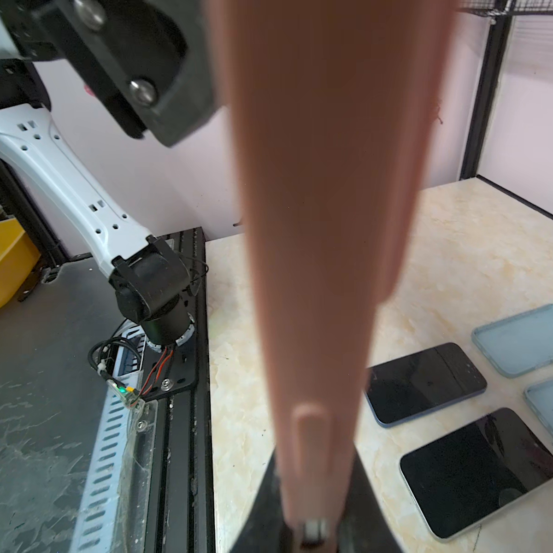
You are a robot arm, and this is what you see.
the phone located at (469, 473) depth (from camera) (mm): 308
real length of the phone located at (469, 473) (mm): 144
